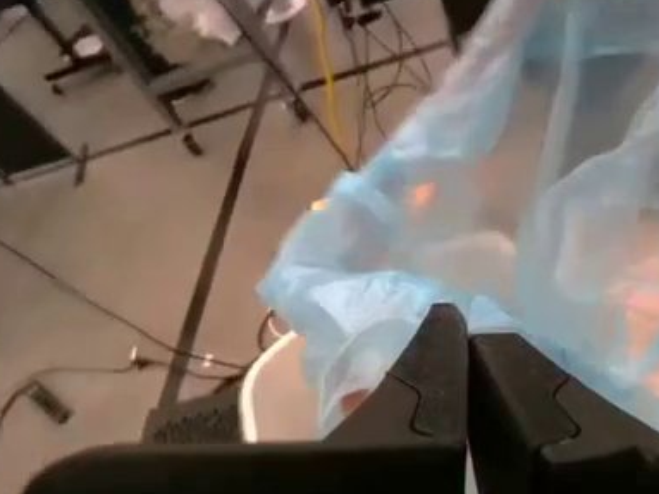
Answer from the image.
the surface at column 281, row 193/the surface at column 121, row 169 closer to camera = The surface at column 281, row 193.
the surface at column 40, row 448 z-depth = 200 cm.
spatial distance the surface at column 167, row 288 to the surface at column 415, row 357 = 229 cm.
camera depth of the surface at column 415, row 357 = 8 cm.
the surface at column 181, row 24 camera depth = 266 cm.
estimated depth of the surface at column 167, row 288 = 228 cm.
